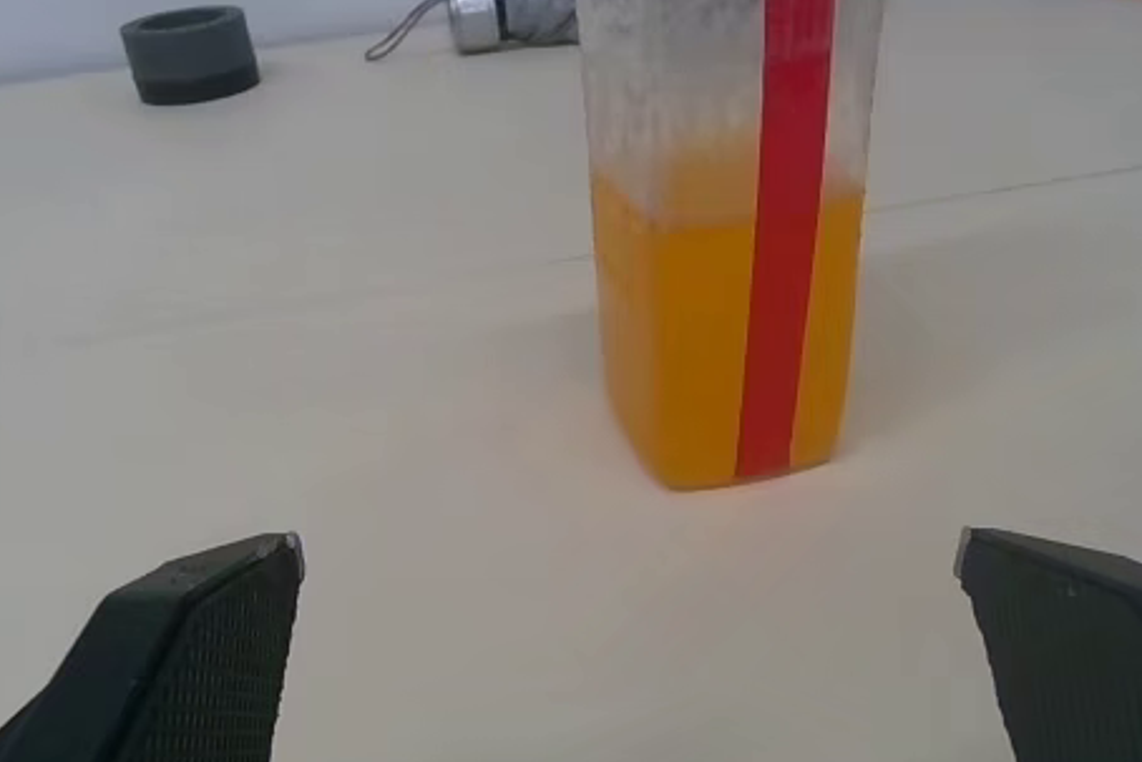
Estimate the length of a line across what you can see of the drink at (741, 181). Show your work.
Physical span ≈ 5.6 cm
Edge pixels: (589, 181), (866, 181)
Span in the image = 866 - 589 = 277 px
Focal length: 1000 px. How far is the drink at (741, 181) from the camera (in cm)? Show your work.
Depth = focal length · physical span / span in the image = 1000 · 5.6 / 277 = 20.2 cm
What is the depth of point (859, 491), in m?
0.205
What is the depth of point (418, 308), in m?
0.293
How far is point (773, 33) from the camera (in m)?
0.164
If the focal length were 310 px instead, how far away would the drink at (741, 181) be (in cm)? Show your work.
Depth = focal length · physical span / span in the image = 310 · 5.6 / 277 = 6.3 cm
